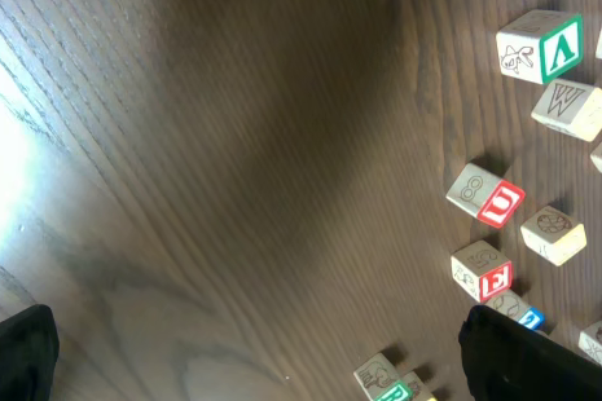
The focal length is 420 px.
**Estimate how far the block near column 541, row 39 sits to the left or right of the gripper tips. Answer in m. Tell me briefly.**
About 0.160 metres right.

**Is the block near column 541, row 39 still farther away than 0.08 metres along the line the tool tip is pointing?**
Yes.

